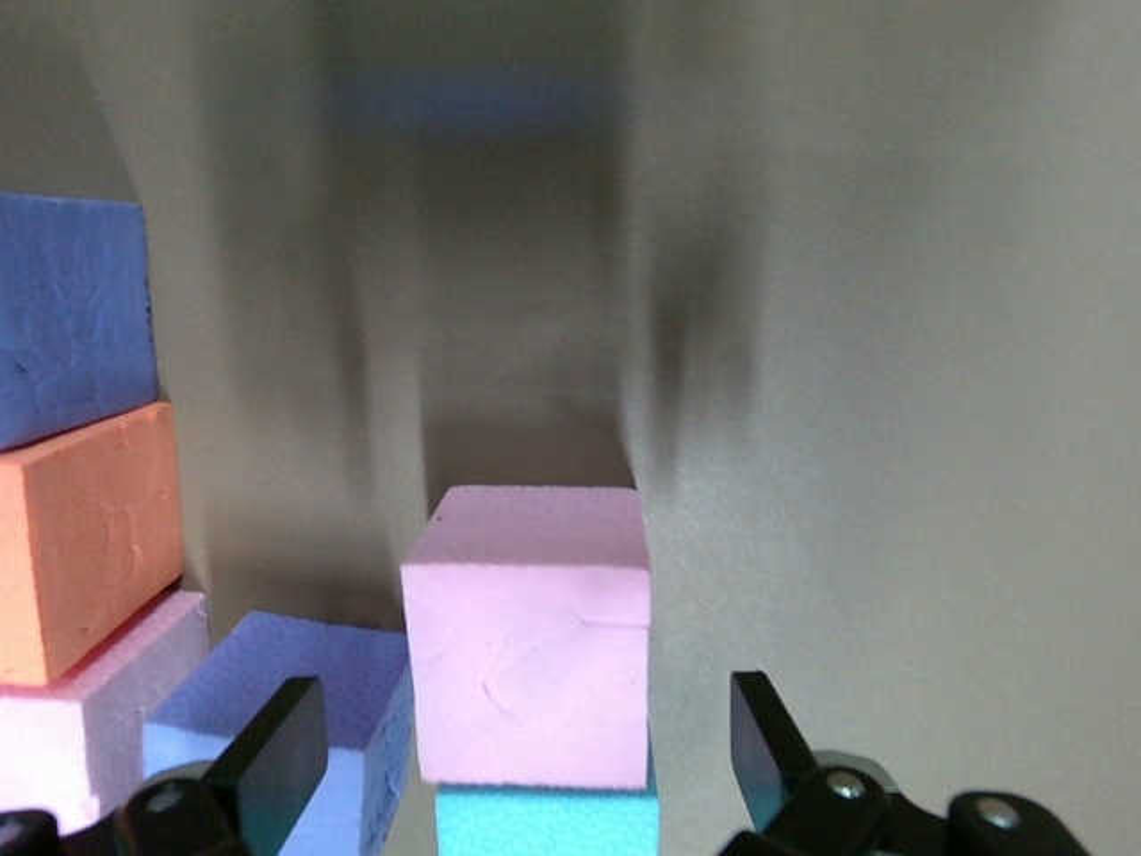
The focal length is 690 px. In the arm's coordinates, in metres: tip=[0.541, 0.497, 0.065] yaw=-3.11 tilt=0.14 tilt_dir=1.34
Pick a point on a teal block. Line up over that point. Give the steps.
Teal block: pixel (544, 823)
Spot straight below the gripper: (529, 682)
Offset right in the picture ~ 0.003 m
Offset up in the picture ~ -0.040 m
Picture right, in the arm's axes = (cos(yaw), sin(yaw)) = (cos(-3.11), sin(-3.11)) = (-1.000, -0.032)
Picture up, in the arm's axes = (-sin(yaw), cos(yaw)) = (0.032, -1.000)
Move = offset right * picture right + offset up * picture up = 0.003 * (-1.000, -0.032) + (-0.040) * (0.032, -1.000) = (-0.004, 0.040) m
New position = tip + move = (0.541, 0.497) + (-0.004, 0.040) = (0.537, 0.537) m
Distance to move = sqrt((-0.004)**2 + 0.040**2) = 0.040 m
Lined up already (within 0.02 m)? 0.040 >= 0.02, so no
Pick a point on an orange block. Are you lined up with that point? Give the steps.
Orange block: pixel (81, 535)
Spot straight below the gripper: (529, 682)
Offset right in the picture ~ -0.121 m
Offset up in the picture ~ 0.028 m
Picture right, in the arm's axes = (cos(yaw), sin(yaw)) = (cos(-3.11), sin(-3.11)) = (-1.000, -0.032)
Picture up, in the arm's axes = (-sin(yaw), cos(yaw)) = (0.032, -1.000)
Move = offset right * picture right + offset up * picture up = -0.121 * (-1.000, -0.032) + 0.028 * (0.032, -1.000) = (0.122, -0.024) m
New position = tip + move = (0.541, 0.497) + (0.122, -0.024) = (0.663, 0.473) m
Distance to move = sqrt(0.122**2 + (-0.024)**2) = 0.124 m
Lined up (within 0.02 m)? 0.124 >= 0.02, so no
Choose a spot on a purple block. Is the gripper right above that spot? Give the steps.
Purple block: pixel (307, 651)
Spot straight below the gripper: (529, 682)
Offset right in the picture ~ -0.076 m
Offset up in the picture ~ -0.023 m, after correcting for the viewing angle (in raw pixels, the point is above the landing spot)
Picture right, in the arm's axes = (cos(yaw), sin(yaw)) = (cos(-3.11), sin(-3.11)) = (-1.000, -0.032)
Picture up, in the arm's axes = (-sin(yaw), cos(yaw)) = (0.032, -1.000)
Move = offset right * picture right + offset up * picture up = -0.076 * (-1.000, -0.032) + (-0.023) * (0.032, -1.000) = (0.075, 0.025) m
New position = tip + move = (0.541, 0.497) + (0.075, 0.025) = (0.616, 0.522) m
Distance to move = sqrt(0.075**2 + 0.025**2) = 0.079 m
Lined up (within 0.02 m)? 0.079 >= 0.02, so no
